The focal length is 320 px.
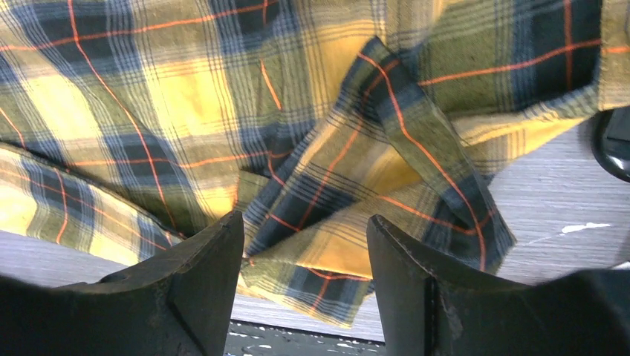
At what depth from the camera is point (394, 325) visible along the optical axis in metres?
0.104

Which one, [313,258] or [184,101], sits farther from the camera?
[184,101]

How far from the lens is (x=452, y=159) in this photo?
0.581ft

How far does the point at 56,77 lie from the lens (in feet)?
0.825

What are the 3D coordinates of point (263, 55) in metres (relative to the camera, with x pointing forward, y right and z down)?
(0.206, -0.031, -0.082)

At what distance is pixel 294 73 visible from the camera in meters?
0.193

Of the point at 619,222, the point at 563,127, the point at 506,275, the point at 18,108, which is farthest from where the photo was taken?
the point at 18,108

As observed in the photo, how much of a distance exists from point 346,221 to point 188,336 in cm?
12.4

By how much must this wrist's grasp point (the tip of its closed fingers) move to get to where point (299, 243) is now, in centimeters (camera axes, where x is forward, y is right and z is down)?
(5.1, -0.4, 2.0)

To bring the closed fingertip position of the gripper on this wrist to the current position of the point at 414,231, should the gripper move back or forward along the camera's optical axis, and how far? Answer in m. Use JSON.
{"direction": "forward", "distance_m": 0.037}

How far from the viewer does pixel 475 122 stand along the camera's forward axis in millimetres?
178

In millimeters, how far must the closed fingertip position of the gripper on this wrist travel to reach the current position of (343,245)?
47

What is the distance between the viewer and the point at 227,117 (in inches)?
9.27

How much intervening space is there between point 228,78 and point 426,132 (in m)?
0.138

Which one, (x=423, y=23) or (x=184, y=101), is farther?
(x=184, y=101)

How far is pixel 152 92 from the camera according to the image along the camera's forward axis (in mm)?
230

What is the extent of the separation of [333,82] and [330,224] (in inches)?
3.42

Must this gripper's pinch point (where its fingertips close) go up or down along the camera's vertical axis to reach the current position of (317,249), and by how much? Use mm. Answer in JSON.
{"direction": "down", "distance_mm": 22}

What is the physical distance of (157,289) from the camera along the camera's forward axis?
0.066 metres

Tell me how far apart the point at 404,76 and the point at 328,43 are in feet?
0.157

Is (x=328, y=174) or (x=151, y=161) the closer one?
(x=328, y=174)

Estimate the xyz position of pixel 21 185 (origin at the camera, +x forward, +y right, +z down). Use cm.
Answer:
(32.0, -29.2, 0.4)

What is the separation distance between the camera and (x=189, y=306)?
83 millimetres

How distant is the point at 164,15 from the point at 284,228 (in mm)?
165

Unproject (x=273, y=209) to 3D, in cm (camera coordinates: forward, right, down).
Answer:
(23.1, -2.7, 2.0)

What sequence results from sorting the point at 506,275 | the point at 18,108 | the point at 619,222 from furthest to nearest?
1. the point at 18,108
2. the point at 506,275
3. the point at 619,222

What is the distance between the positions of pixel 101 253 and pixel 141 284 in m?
0.322
